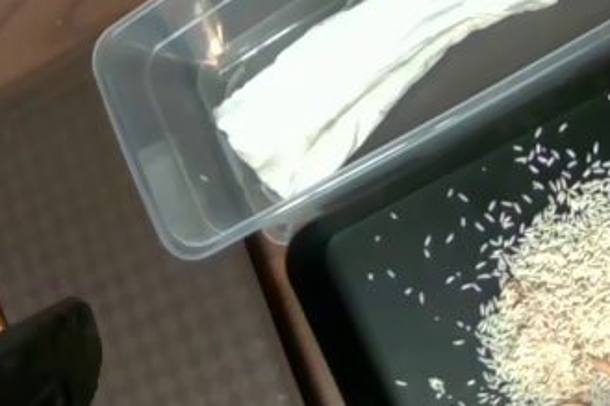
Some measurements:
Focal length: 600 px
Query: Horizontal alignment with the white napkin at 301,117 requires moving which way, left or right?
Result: Left.
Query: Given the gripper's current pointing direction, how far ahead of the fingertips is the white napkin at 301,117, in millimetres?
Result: 250 millimetres.
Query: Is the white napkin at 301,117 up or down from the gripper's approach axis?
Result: Down.
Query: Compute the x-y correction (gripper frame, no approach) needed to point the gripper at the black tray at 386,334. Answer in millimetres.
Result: 2 millimetres to the left and 191 millimetres down.
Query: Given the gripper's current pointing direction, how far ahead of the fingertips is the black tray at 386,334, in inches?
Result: 8.3 inches.
